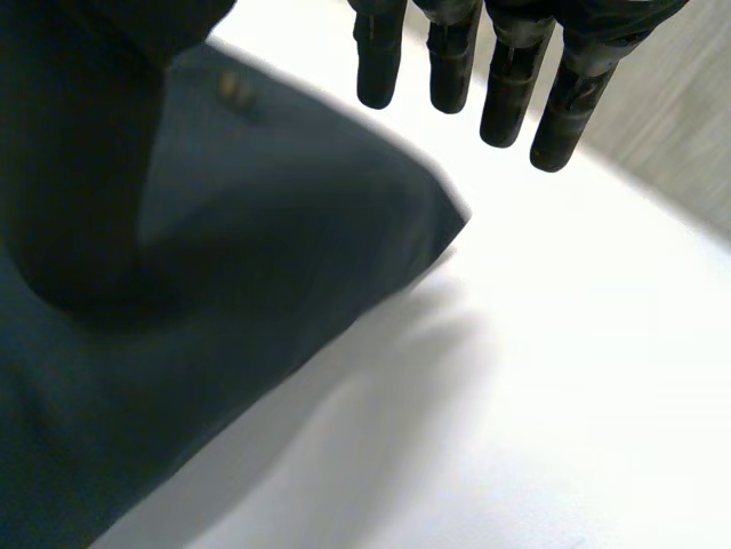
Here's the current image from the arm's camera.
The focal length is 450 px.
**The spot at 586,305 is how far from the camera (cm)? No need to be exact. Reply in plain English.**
The spot at 586,305 appears at a camera distance of 40 centimeters.

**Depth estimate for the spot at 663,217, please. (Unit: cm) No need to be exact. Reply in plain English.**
In camera coordinates, the spot at 663,217 has a depth of 53 centimeters.

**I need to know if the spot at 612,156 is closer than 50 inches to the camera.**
Yes.

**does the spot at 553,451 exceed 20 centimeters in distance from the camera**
Yes.

